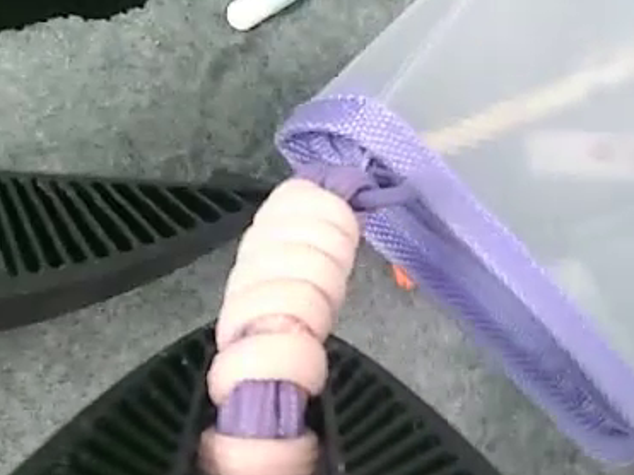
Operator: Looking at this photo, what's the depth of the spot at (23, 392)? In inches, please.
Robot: 10.9 in
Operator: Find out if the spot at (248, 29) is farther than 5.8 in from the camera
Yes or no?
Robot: Yes
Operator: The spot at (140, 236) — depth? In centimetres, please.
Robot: 13.6 cm
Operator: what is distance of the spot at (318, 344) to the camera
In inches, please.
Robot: 4.5 in
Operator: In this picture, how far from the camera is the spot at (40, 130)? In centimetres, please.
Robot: 28.0 cm
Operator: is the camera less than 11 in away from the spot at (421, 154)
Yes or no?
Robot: Yes
